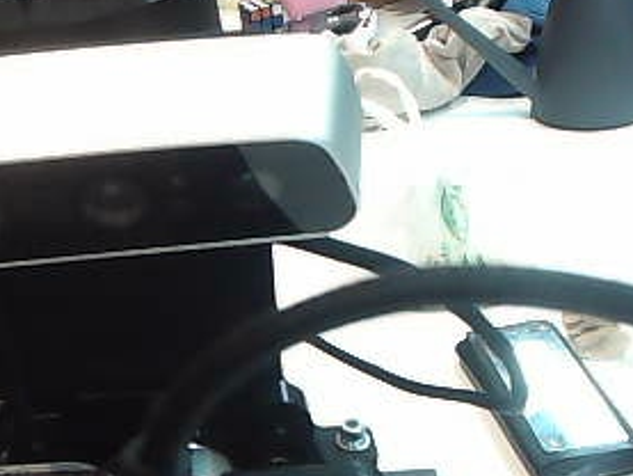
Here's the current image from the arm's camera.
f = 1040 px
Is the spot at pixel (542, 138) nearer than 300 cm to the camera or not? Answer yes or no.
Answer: Yes
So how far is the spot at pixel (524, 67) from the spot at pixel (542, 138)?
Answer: Roughly 108 mm
